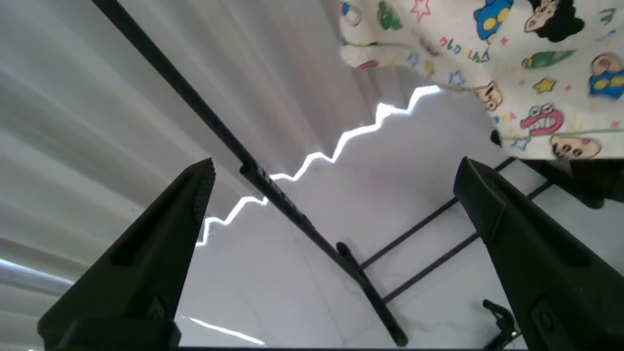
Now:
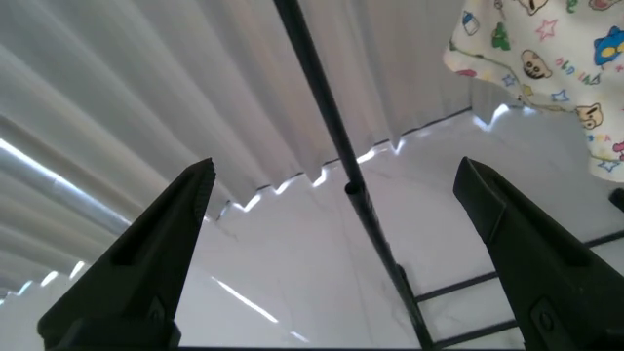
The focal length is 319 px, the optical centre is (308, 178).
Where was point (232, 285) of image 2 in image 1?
[194, 309]
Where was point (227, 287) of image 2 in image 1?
[189, 312]
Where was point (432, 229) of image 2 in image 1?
[361, 204]
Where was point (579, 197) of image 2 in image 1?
[468, 145]
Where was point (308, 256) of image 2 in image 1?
[260, 260]
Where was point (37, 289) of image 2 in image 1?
out of view
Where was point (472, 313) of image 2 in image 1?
[408, 264]
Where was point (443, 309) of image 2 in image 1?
[384, 269]
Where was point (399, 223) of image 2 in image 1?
[333, 207]
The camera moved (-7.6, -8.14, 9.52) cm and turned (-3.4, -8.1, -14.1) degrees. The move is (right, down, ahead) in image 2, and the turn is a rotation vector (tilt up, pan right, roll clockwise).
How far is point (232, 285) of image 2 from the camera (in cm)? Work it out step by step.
Match in image 1: (194, 309)
Lens distortion: small
Corrected for the turn = (194, 309) rotated by (3.4, 8.1, 14.1) degrees = (220, 258)
Shift in y = 258 - 285 = -27 px
Pixels from centre = 258 - 178 = 80 px
Depth = (focal length · move down - pixels from centre · move ahead) / shift = (319 · (-8.14) - 80 · 9.52) / (-27) = (-2596.66 - 761.6) / (-27) = -3358.26 / (-27) = 124.4 cm
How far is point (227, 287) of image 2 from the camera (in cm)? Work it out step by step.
Match in image 1: (189, 312)
Lens distortion: small
Corrected for the turn = (189, 312) rotated by (3.4, 8.1, 14.1) degrees = (215, 260)
Shift in y = 260 - 287 = -27 px
Pixels from centre = 260 - 178 = 82 px
Depth = (focal length · move down - pixels from centre · move ahead) / shift = (319 · (-8.14) - 82 · 9.52) / (-27) = (-2596.66 - 780.64) / (-27) = -3377.3 / (-27) = 125.1 cm
